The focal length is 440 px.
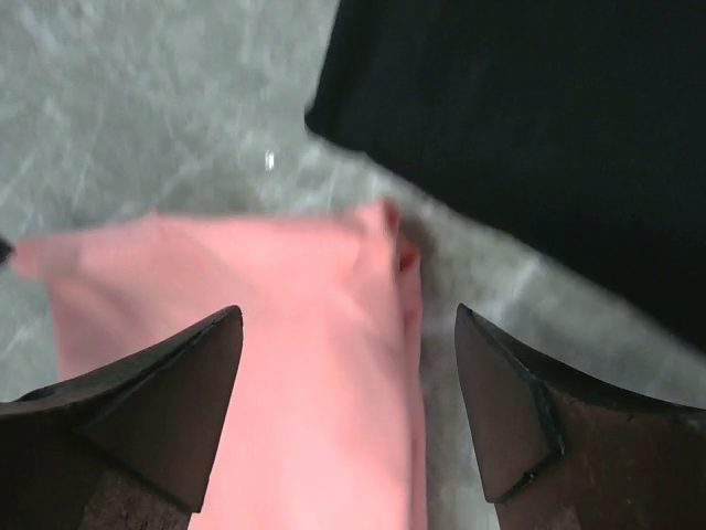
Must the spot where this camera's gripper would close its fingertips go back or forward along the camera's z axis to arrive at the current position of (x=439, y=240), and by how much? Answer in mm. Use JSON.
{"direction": "forward", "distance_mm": 57}

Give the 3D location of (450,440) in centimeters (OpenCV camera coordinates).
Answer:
(4.4, 8.8, 21.4)

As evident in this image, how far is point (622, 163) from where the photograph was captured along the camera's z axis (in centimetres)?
16.6

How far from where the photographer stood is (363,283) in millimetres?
198

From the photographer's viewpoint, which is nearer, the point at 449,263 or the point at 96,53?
the point at 449,263

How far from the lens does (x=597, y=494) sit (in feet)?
0.20

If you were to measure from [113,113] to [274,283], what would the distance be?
18.0 centimetres

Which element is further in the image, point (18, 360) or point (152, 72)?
point (18, 360)

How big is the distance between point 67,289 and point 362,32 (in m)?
0.23

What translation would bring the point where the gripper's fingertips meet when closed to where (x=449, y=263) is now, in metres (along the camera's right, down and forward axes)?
(0.047, -0.018, 0.056)

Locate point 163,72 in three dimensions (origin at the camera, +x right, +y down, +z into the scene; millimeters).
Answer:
(-123, -118, 267)

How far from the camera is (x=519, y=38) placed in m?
0.18

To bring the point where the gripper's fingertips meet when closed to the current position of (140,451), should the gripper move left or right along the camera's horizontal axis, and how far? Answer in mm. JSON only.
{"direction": "left", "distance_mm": 37}

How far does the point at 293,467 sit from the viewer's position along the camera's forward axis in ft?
0.78

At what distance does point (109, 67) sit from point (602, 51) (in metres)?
0.29

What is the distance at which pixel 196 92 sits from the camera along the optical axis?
25.8 cm

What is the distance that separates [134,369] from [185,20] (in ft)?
0.79

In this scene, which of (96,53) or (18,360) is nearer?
(96,53)

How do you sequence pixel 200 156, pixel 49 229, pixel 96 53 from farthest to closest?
pixel 49 229
pixel 96 53
pixel 200 156

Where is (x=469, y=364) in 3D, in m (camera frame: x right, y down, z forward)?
(0.032, 0.030, 0.127)

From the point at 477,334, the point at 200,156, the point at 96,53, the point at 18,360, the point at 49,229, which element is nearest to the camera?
the point at 477,334

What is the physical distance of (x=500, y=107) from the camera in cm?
18.2

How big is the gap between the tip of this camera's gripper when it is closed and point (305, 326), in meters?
0.08

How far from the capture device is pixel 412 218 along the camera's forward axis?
0.21 m

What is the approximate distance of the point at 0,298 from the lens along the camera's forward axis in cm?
37.2

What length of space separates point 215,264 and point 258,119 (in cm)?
8.4

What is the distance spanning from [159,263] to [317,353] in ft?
0.36
